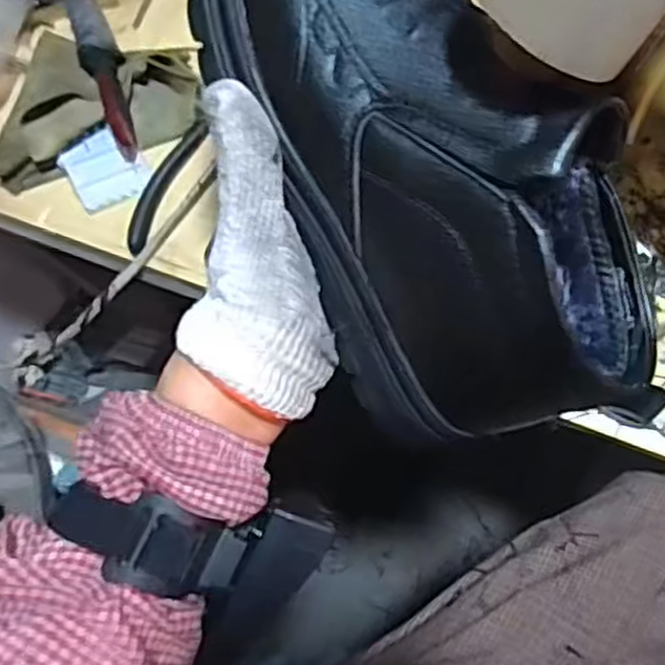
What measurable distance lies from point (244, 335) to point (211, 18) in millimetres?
128

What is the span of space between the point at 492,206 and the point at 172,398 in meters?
0.156

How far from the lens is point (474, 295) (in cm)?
28.1

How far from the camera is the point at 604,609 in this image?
42.5cm

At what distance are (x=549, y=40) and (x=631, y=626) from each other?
1.153ft

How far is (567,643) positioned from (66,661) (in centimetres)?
26.1

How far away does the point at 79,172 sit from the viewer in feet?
1.840

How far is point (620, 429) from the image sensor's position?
45.1 cm

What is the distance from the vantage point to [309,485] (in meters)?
0.951

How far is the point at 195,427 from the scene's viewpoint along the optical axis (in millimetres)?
326

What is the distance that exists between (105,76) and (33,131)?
62 mm

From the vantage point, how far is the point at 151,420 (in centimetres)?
32.7

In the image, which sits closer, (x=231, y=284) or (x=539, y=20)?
(x=539, y=20)

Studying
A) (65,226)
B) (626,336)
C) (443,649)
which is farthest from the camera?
(65,226)

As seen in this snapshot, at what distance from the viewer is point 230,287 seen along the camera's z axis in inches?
12.49

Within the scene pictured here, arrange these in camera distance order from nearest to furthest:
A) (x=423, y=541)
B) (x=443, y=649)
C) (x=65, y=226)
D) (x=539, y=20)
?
(x=539, y=20) → (x=443, y=649) → (x=65, y=226) → (x=423, y=541)

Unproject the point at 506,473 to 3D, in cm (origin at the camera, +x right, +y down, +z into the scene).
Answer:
(22.4, 18.1, 93.1)

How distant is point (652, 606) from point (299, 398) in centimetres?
25.8

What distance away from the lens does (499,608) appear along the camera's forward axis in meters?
0.446

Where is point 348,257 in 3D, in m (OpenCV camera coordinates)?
(0.009, -0.032, 0.316)

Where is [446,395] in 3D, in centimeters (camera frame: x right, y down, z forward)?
(5.1, 2.7, 32.0)

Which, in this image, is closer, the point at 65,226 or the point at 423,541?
the point at 65,226

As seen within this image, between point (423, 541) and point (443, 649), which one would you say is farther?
point (423, 541)
